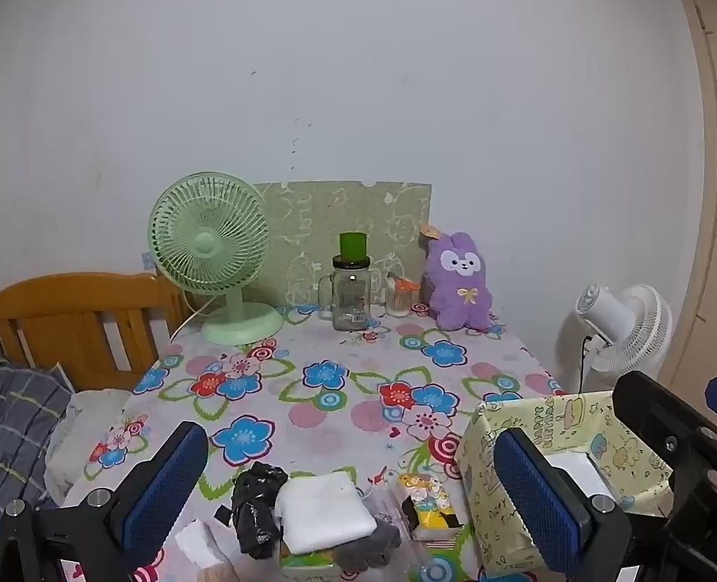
| camera-to-point at (559, 348) distance | 92 centimeters. |
| further back: the point at (598, 469) or the point at (113, 409) | The point at (113, 409). |
| closest between the point at (376, 524) and the point at (585, 362) | The point at (376, 524). |
| depth of the point at (330, 581) | 22 centimeters. |
| the point at (552, 300) camera distance | 86 centimeters. |
